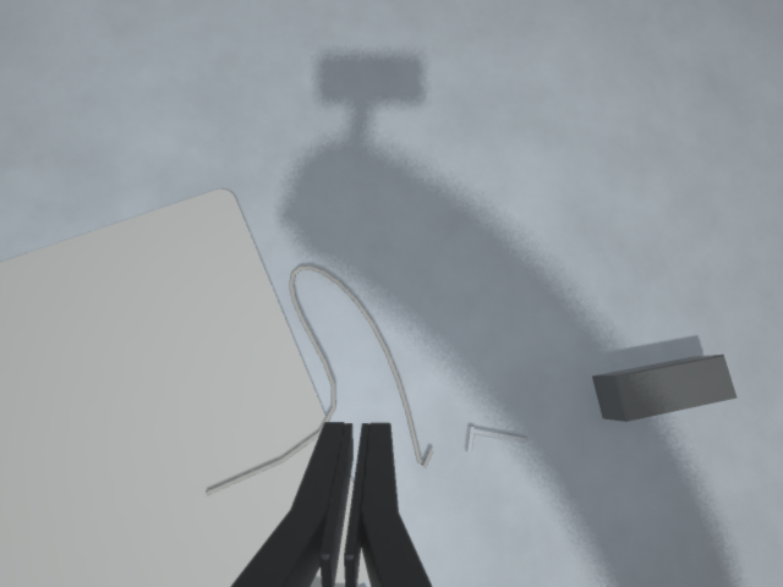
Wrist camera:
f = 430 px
| tool-frame planar gripper move to the spot at x=469, y=568 | right 0.06 meters; down 0.20 meters |
| the block along-axis offset from the jaw tips | 0.18 meters |
| closer to fingertips, the spot at x=47, y=378 vs the hex key | the hex key |
| left/right shift for the block | right 0.20 meters |
| the spot at x=246, y=295 side-to-side offset from the jaws | left 0.10 meters |
| the spot at x=469, y=568 camera distance | 0.29 meters |
